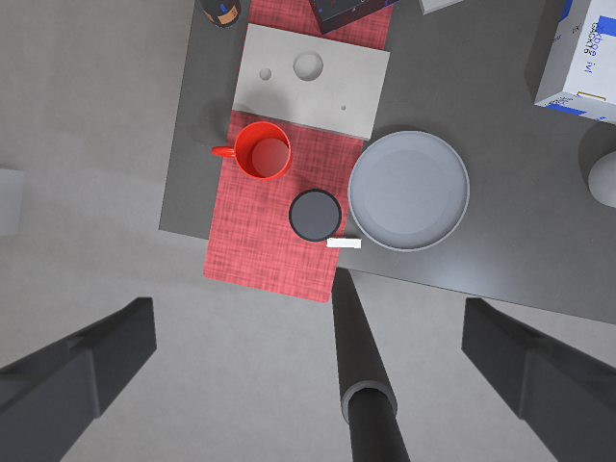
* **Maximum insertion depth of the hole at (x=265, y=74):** 9mm
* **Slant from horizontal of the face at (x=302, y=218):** 0°
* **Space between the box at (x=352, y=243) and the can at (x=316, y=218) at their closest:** 9mm
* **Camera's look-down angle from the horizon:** 84°
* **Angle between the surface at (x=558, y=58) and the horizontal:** 90°
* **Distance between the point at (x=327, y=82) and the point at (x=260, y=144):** 136mm
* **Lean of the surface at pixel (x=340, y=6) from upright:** 89°
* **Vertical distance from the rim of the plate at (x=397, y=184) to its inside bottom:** 17mm
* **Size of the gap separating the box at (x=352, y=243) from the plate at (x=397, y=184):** 10mm
